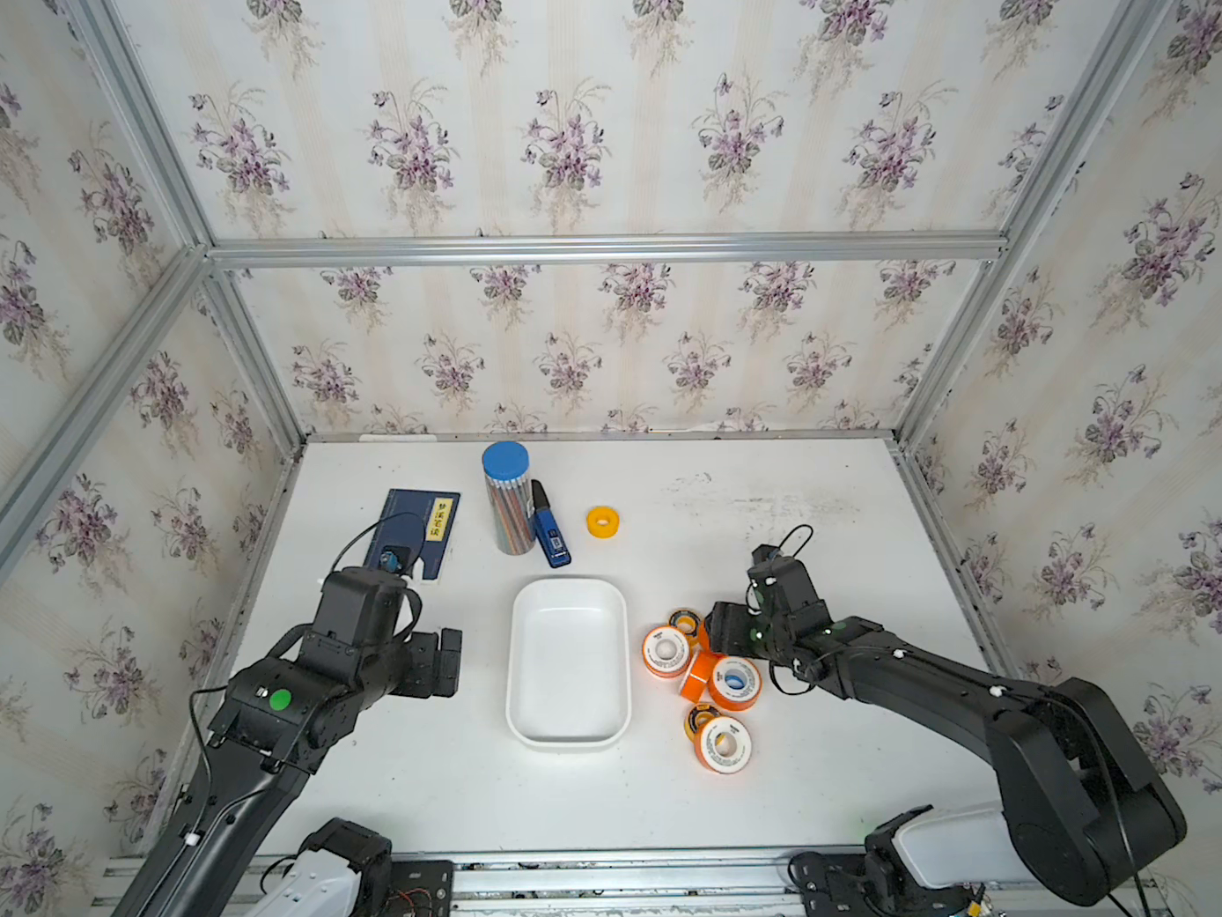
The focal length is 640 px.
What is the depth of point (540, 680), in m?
0.92
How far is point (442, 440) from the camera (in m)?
1.25
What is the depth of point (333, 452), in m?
1.25
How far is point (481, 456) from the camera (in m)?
0.93
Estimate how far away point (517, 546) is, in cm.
104.6
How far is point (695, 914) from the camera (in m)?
0.74
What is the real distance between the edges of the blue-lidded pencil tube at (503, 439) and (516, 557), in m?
0.21
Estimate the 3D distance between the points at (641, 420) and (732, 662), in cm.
53.7
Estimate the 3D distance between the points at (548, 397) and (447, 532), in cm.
32.6
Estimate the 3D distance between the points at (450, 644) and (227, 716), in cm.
23.2
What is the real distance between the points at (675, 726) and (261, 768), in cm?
57.5
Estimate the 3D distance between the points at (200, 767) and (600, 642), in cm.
59.0
